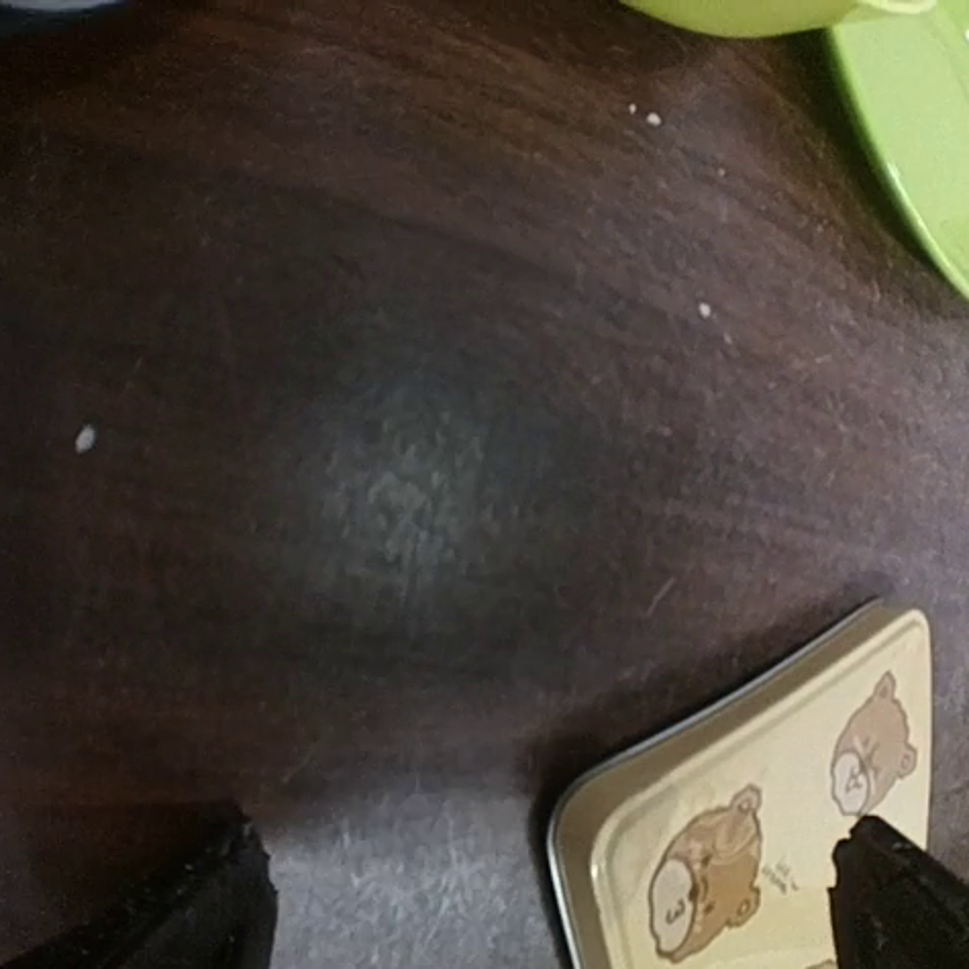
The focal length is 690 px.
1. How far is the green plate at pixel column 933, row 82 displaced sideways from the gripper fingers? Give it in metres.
0.129 metres right
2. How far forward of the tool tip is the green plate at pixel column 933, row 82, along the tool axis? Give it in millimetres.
160 millimetres
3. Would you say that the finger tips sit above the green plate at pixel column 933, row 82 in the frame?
no
